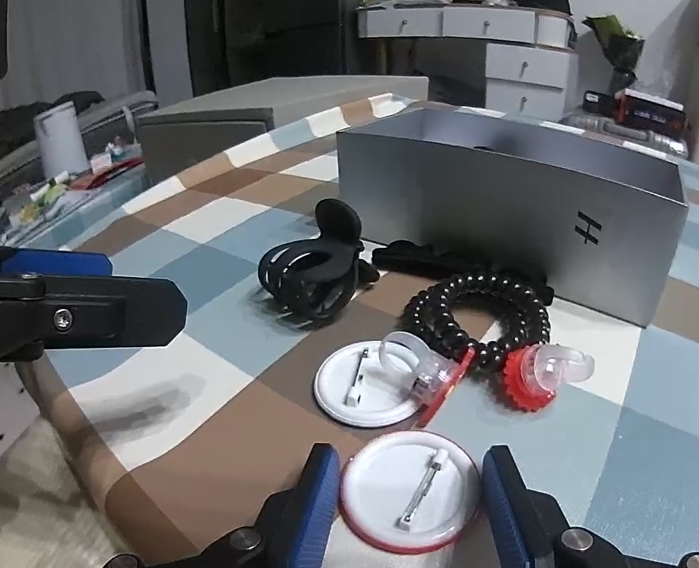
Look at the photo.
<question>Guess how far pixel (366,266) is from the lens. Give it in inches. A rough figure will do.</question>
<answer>8 inches</answer>
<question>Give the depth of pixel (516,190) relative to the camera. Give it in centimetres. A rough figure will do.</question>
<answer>18 centimetres</answer>
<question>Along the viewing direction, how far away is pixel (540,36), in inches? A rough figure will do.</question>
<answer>54 inches</answer>
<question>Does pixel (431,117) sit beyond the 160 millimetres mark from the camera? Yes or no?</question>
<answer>yes</answer>
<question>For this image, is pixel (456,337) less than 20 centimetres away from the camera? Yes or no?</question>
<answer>yes</answer>
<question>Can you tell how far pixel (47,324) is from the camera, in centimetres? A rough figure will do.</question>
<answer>8 centimetres</answer>
